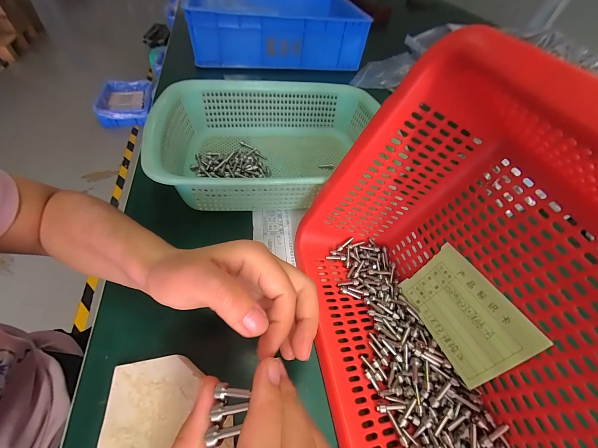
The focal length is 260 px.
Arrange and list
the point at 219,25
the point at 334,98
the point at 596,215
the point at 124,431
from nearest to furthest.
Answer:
the point at 596,215, the point at 124,431, the point at 334,98, the point at 219,25

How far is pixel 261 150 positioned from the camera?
1.303 ft

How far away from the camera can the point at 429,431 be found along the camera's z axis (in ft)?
0.621

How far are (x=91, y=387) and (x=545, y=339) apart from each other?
0.328 meters

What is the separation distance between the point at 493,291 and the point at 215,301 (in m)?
0.205

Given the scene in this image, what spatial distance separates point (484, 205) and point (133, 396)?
0.314 m

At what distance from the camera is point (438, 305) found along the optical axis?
0.758 ft

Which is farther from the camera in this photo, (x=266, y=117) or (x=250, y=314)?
(x=266, y=117)

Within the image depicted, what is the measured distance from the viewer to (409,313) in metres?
0.244

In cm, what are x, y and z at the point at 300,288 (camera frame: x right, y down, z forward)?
(0.1, 4.7, 18.4)

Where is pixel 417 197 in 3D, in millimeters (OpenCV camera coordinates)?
(116, -26, 251)

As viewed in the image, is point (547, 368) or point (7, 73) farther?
point (7, 73)

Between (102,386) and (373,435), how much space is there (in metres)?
0.211

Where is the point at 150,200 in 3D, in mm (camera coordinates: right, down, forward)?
(-197, -32, 340)

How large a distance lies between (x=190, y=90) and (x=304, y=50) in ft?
1.116

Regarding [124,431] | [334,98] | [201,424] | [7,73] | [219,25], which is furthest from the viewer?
[7,73]

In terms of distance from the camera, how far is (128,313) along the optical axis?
0.763 feet

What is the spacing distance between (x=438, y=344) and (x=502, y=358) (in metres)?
0.044

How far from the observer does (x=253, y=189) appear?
0.275 metres

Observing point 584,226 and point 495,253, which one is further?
point 495,253

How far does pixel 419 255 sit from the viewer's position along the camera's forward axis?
258 millimetres

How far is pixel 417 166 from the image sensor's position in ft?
0.741

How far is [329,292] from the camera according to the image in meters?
0.256
